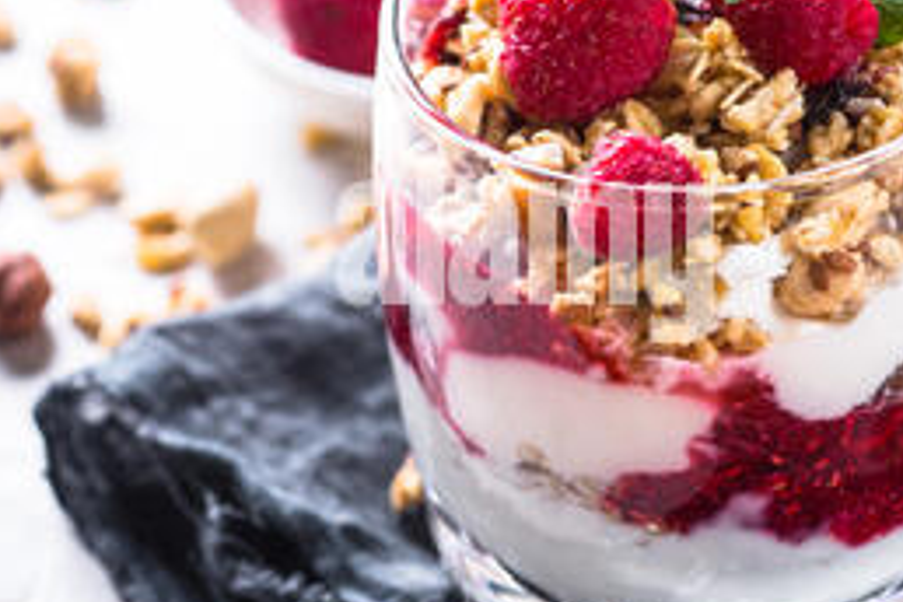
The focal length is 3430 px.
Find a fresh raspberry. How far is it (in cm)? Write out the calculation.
Location: (579, 33)
Edge pixels: (502, 19), (670, 47)
Size in pixels = √((670 − 502)² + (47 − 19)²) = 170 px
Physical size ≈ 2.1 cm
Depth = focal length × physical size / size in pixels = 3430 × 2.1 / 170 = 42.4 cm
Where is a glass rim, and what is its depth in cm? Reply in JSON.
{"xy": [789, 183], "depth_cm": 41.9}
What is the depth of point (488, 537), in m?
0.473
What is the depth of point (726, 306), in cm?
42.1
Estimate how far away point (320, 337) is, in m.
0.541
